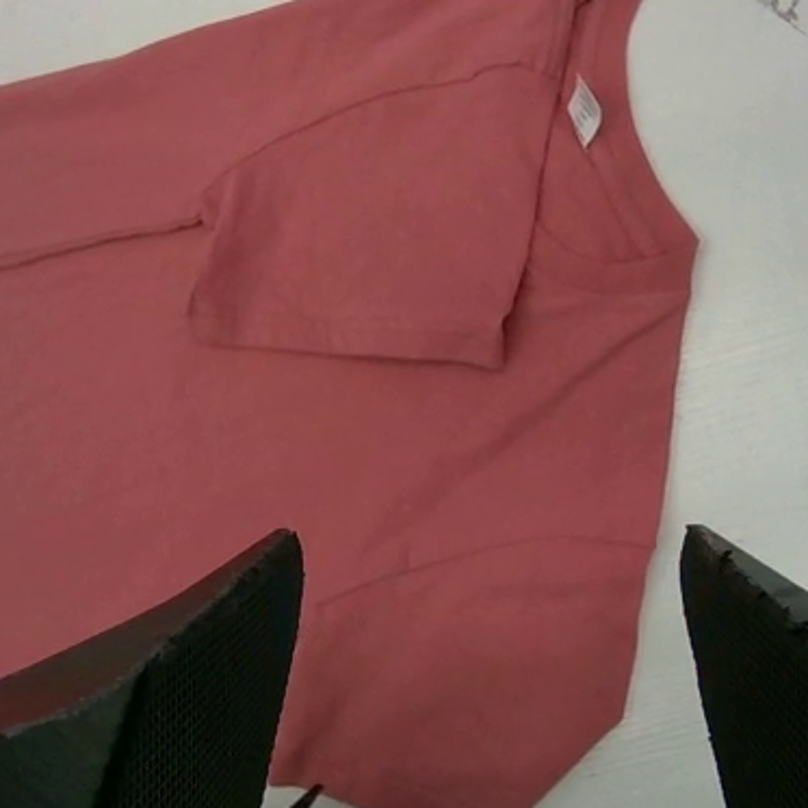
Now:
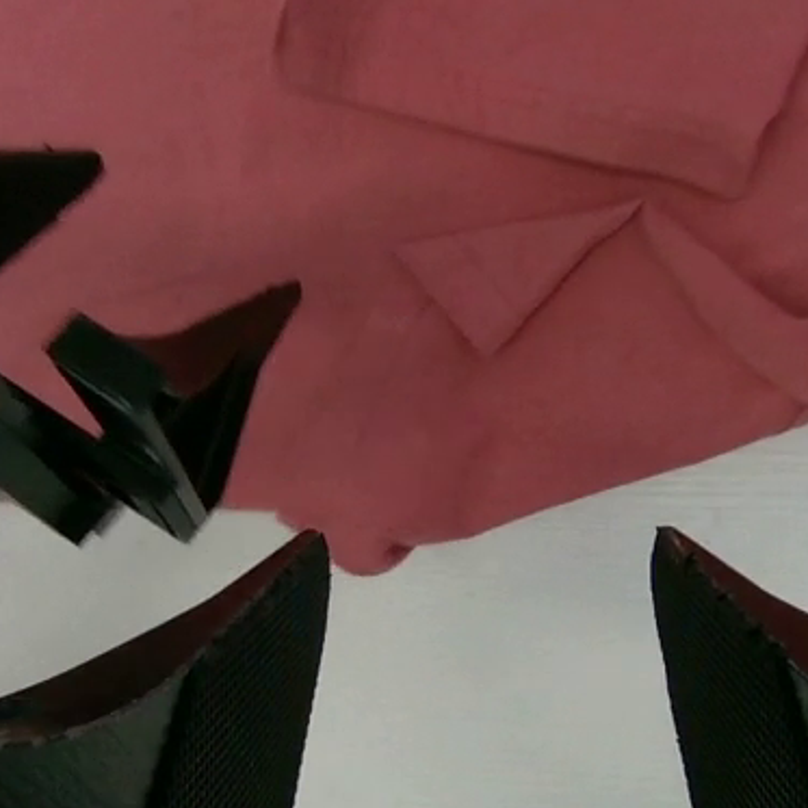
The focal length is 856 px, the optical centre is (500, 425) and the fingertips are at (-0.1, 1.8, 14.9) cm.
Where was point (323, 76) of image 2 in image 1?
[222, 332]
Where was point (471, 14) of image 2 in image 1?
[315, 281]
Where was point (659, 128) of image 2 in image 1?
[441, 331]
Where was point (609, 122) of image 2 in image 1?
[410, 332]
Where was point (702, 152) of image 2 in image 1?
[470, 341]
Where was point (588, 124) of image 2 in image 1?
[397, 335]
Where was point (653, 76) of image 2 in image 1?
[432, 301]
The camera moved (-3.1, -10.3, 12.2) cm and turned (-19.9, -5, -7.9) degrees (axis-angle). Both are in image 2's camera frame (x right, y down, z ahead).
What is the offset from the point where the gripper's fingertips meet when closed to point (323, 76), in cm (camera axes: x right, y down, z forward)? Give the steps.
Same point in image 1: (222, 332)
Lens distortion: small
Without the rotation = (222, 332) rotated by (19.9, 5, 7.9) degrees = (315, -24)
Shift in y = -24 - 76 = -100 px
Pixels from centre = -24 - 425 = -449 px
Depth = (focal length × move down - pixels from centre × move ahead) / shift = (856 × (-10.3) - (-449) × 12.2) / (-100) = (-8816.8 - (-5477.8)) / (-100) = -3339 / (-100) = 33.4 cm
Right of the camera = (x - centre x) × depth / focal length = (323 - 500) × 33.4 / 856 = -6.9 cm
Down from the camera = (y - centre y) × depth / focal length = (76 - 425) × 33.4 / 856 = -13.6 cm
Offset = (right, down, depth) - fingertips = (-6.9, -13.6, 33.4) - (-0.1, 1.8, 14.9) = (-6.8, -15.4, 18.5) cm
Between the fingers? no
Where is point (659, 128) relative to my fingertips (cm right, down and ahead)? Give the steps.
Same point in image 1: (441, 331)
Lens distortion: small
Without the rotation = (441, 331) rotated by (19.9, 5, 7.9) degrees = (551, 3)
Shift in y = 3 - 128 = -125 px
Pixels from centre = 3 - 425 = -422 px
Depth = (focal length × move down - pixels from centre × move ahead) / shift = (856 × (-10.3) - (-422) × 12.2) / (-125) = (-8816.8 - (-5148.4)) / (-125) = -3668.4 / (-125) = 29.3 cm
Right of the camera = (x - centre x) × depth / focal length = (659 - 500) × 29.3 / 856 = 5.4 cm
Down from the camera = (y - centre y) × depth / focal length = (128 - 425) × 29.3 / 856 = -10.2 cm
Offset = (right, down, depth) - fingertips = (5.4, -10.2, 29.3) - (-0.1, 1.8, 14.9) = (5.5, -12.0, 14.4) cm
Between the fingers? no
